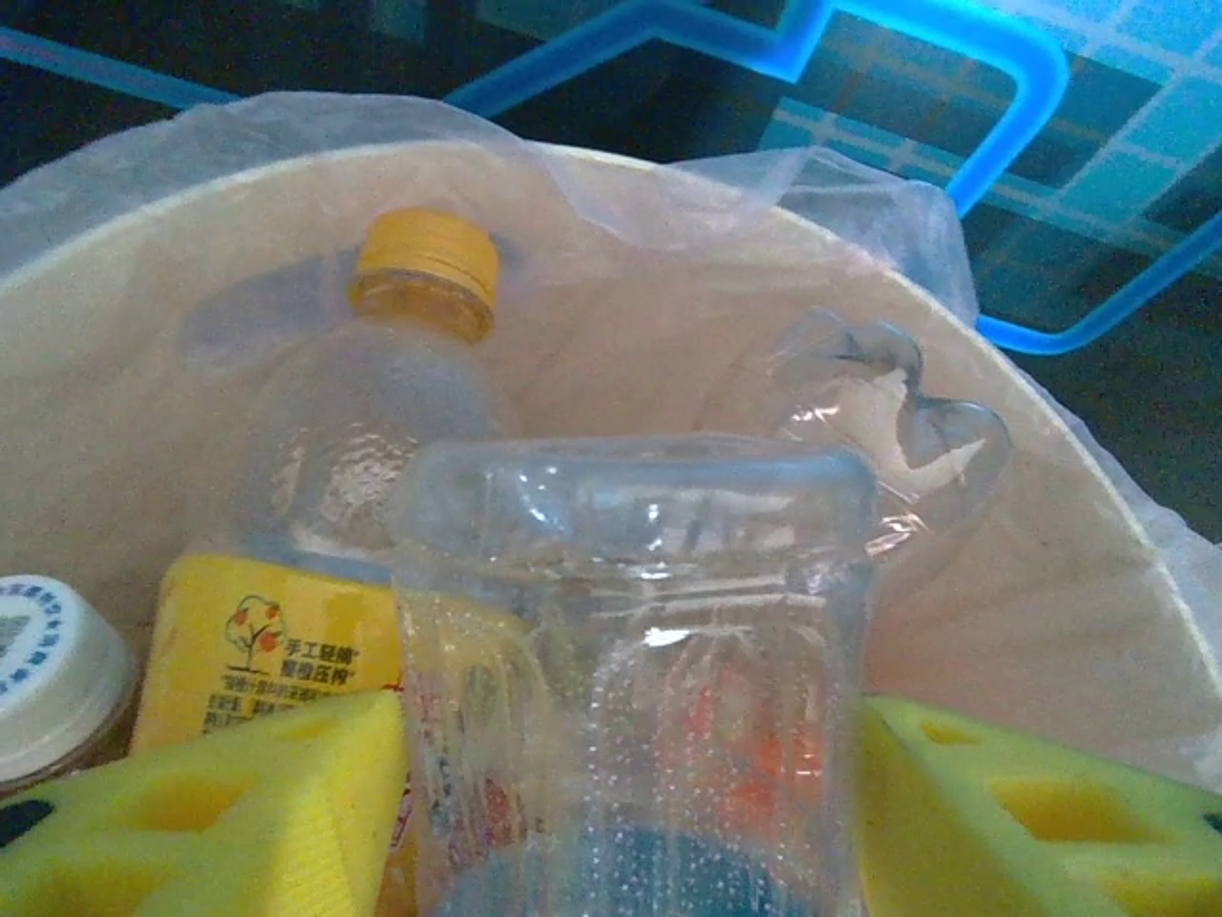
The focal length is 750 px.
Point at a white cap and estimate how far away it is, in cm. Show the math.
Position in the image: (65, 663)
Edges: (67, 587), (67, 753)
Apparent size = 753 - 587 = 166 px
Physical size ≈ 2.7 cm
Distance = focal length * physical size / apparent size = 750 * 2.7 / 166 = 12.2 cm
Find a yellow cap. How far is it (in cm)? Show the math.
Position in the image: (417, 239)
Edges: (362, 251), (497, 261)
Apparent size = sqrt((497 - 362)^2 + (261 - 251)^2) = 135 px
Physical size ≈ 2.8 cm
Distance = focal length * physical size / apparent size = 750 * 2.8 / 135 = 15.6 cm
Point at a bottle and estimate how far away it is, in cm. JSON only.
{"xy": [277, 606], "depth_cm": 11.3}
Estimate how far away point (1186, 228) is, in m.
0.336
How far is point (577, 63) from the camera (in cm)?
30.7
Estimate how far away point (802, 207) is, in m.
0.179
